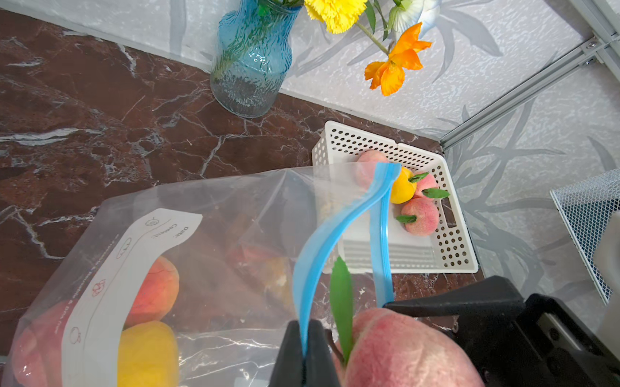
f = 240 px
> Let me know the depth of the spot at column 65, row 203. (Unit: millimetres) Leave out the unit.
294
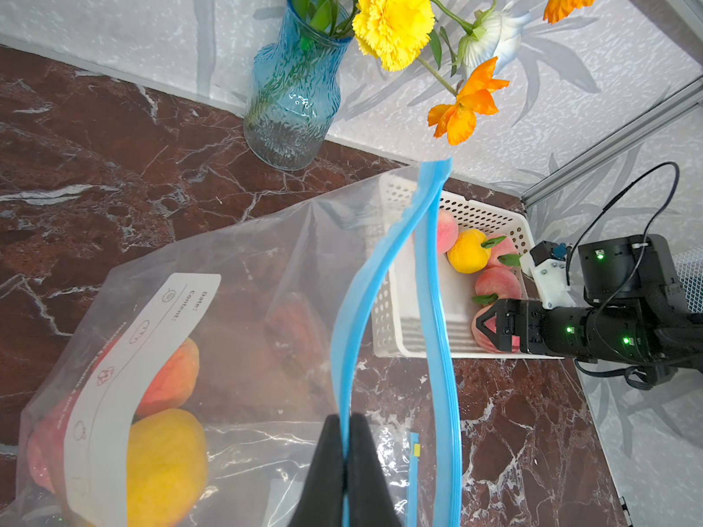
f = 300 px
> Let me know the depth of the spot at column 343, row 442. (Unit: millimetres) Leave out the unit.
82
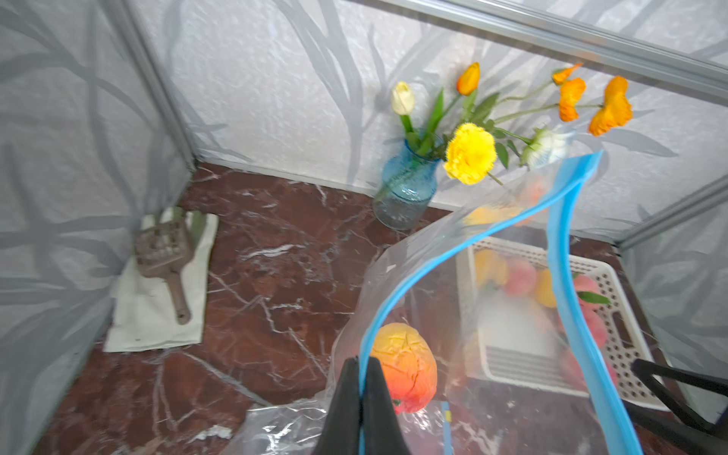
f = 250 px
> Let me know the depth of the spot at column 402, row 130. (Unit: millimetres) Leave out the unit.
545
